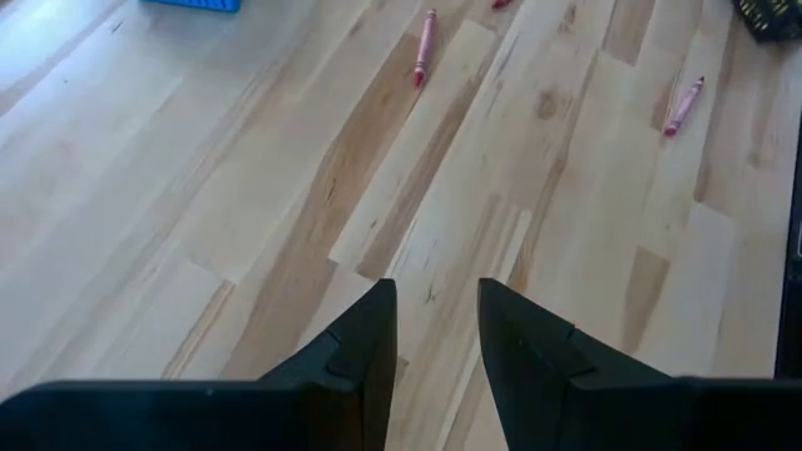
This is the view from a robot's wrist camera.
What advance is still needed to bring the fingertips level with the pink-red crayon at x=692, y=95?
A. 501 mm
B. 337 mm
B. 337 mm
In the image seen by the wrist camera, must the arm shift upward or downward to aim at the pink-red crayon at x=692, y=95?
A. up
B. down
A. up
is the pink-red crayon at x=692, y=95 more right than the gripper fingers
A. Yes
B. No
A. Yes
